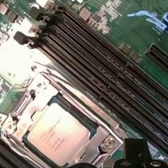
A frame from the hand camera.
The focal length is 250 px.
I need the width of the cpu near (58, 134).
0.038 meters
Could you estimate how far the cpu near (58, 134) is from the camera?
0.190 meters
